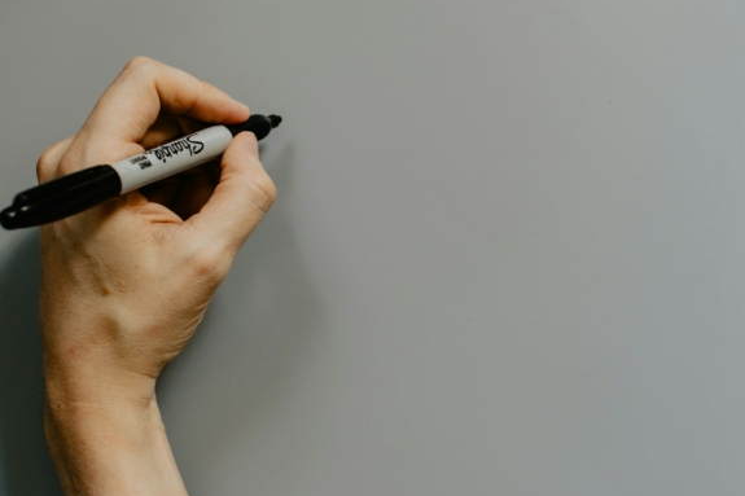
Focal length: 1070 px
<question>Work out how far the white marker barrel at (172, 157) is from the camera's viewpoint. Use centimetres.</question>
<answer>~50.2 centimetres</answer>
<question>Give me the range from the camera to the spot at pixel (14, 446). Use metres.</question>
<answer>~0.542 metres</answer>
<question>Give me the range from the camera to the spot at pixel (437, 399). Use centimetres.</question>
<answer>~53.3 centimetres</answer>
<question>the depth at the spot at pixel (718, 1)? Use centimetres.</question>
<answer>~54.6 centimetres</answer>
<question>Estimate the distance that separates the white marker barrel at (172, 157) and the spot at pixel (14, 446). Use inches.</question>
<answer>~6.8 inches</answer>
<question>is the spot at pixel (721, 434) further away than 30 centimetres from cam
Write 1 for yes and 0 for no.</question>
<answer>1</answer>
